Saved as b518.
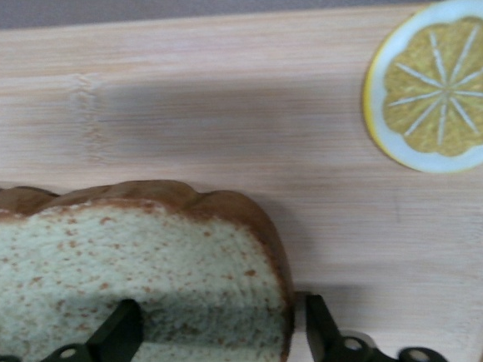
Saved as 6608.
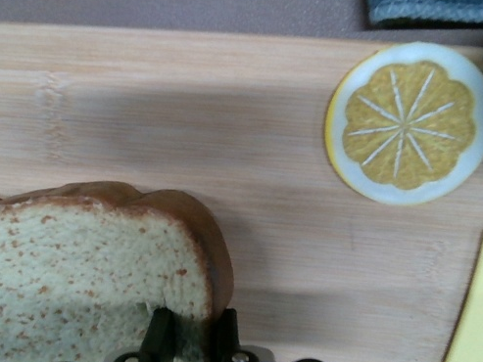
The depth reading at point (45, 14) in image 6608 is 14.4cm.
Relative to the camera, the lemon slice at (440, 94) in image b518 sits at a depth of 11.2cm.
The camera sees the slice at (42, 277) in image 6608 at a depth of 14.7cm.
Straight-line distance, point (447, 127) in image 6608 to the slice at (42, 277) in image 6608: 16.5cm.
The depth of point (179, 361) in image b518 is 14.6cm.
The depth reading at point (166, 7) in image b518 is 12.1cm.
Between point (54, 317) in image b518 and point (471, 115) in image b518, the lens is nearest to point (471, 115) in image b518.
